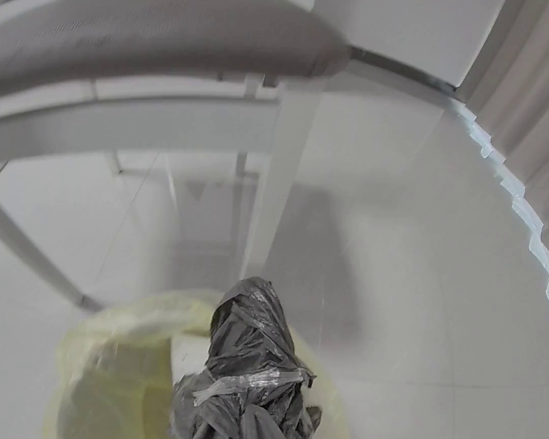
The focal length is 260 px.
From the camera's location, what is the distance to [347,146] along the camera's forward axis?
2.939 ft

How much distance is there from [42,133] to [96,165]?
592mm

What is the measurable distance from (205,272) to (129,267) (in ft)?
0.522

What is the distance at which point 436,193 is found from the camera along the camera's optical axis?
2.804 ft

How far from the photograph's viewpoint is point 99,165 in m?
0.649

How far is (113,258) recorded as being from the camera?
19.09 inches

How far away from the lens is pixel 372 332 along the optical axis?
49.8 centimetres

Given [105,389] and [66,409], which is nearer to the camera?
[66,409]

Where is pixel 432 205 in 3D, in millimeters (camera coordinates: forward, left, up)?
(806, -508, 61)

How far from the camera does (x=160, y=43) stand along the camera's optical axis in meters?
0.122

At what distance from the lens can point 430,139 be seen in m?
1.114

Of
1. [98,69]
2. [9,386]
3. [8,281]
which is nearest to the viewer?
[98,69]

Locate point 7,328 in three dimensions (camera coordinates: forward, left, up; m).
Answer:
(0.329, 0.531, -0.192)

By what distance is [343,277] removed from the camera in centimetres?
56.5

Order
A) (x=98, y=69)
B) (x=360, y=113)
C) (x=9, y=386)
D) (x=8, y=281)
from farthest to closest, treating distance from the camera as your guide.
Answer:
1. (x=360, y=113)
2. (x=8, y=281)
3. (x=9, y=386)
4. (x=98, y=69)

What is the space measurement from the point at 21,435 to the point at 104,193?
0.572 m

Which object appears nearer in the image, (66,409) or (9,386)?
(66,409)

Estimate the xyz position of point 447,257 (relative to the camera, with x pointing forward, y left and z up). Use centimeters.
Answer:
(68.0, -49.2, -8.7)

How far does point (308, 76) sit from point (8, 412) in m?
0.649

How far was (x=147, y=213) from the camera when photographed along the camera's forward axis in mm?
575

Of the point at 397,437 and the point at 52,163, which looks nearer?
the point at 397,437

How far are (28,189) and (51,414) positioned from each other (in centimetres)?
70.0

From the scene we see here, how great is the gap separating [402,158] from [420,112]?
573mm
